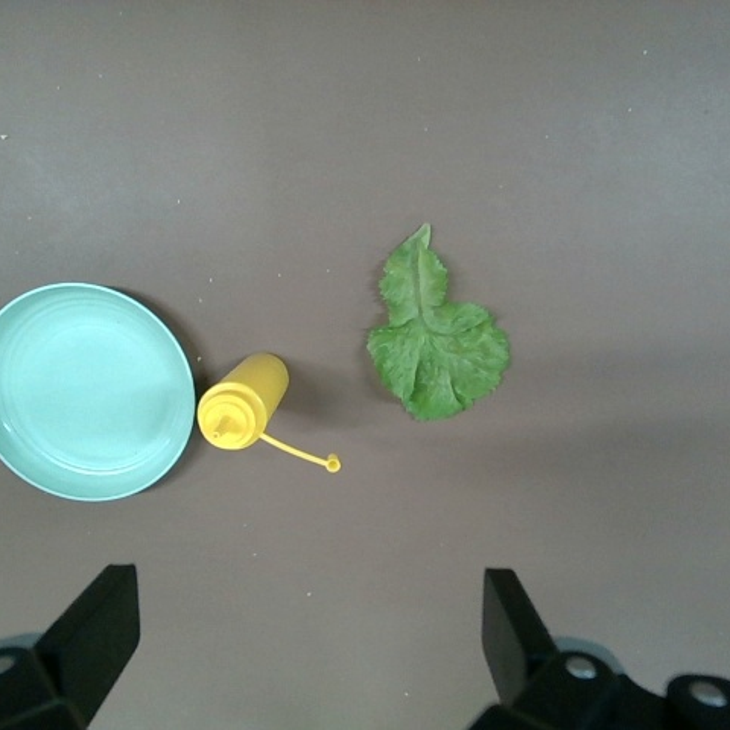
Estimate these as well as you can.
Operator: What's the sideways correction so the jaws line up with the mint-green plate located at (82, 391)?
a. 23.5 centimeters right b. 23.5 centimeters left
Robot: b
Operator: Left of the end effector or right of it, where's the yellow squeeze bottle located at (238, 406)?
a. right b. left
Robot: b
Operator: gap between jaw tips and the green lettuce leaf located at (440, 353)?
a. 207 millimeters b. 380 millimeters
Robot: b
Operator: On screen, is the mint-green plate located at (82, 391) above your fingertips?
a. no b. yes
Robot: b
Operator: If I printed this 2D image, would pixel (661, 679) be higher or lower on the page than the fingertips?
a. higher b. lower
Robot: b
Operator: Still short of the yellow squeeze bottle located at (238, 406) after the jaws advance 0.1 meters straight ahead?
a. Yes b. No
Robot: a
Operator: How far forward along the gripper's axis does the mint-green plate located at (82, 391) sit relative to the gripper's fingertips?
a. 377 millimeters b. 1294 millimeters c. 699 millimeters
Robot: a
